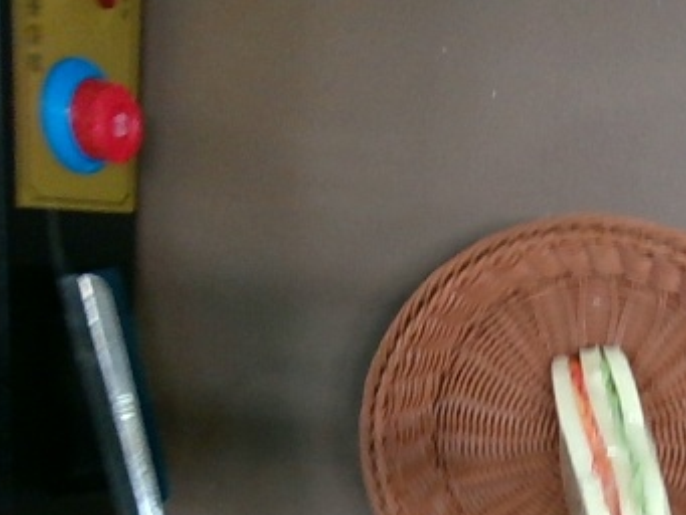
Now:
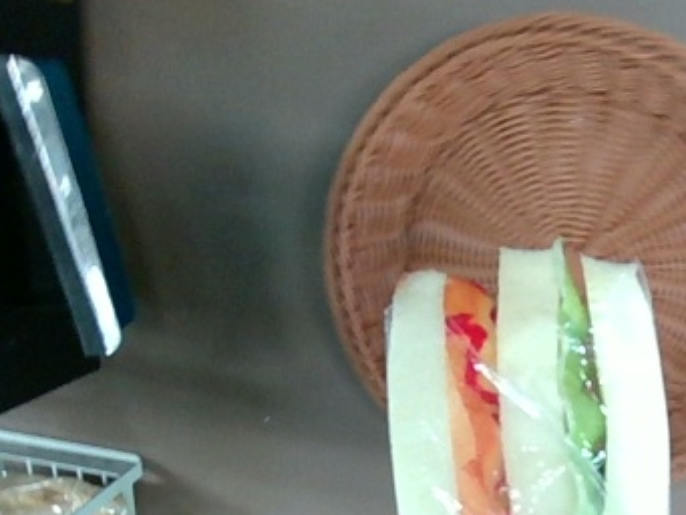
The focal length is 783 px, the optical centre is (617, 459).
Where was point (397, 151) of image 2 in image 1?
[429, 334]
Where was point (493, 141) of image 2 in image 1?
[519, 322]
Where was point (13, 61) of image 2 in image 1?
[85, 279]
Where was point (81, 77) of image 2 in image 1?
[133, 274]
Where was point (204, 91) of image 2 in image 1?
[245, 284]
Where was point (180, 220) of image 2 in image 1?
[214, 400]
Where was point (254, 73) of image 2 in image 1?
[294, 267]
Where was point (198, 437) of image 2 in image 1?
out of view
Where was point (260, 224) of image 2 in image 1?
[292, 401]
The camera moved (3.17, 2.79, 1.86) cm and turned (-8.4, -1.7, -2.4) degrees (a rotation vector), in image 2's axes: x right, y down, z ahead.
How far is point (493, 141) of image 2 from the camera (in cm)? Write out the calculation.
Same point in image 1: (519, 322)
Lens distortion: small
With the camera's turn undone = (519, 322) rotated by (8.4, 1.7, 2.4) degrees = (548, 197)
Shift in y = 197 - 141 = 56 px
Pixels from centre = 197 - 459 = -262 px
Depth = (focal length * move down - pixels from centre * move ahead) / shift = (783 * 2.79 - (-262) * 1.86) / 56 = (2184.57 - (-487.32)) / 56 = 2671.89 / 56 = 47.7 cm
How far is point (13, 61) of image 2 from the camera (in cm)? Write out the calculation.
Same point in image 1: (85, 279)
Lens distortion: small
With the camera's turn undone = (85, 279) rotated by (8.4, 1.7, 2.4) degrees = (105, 135)
Shift in x = 105 - 13 = 92 px
Pixels from centre = 105 - 617 = -512 px
Depth = (focal length * move right - pixels from centre * move ahead) / shift = (783 * 3.17 - (-512) * 1.86) / 92 = (2482.11 - (-952.32)) / 92 = 3434.43 / 92 = 37.3 cm
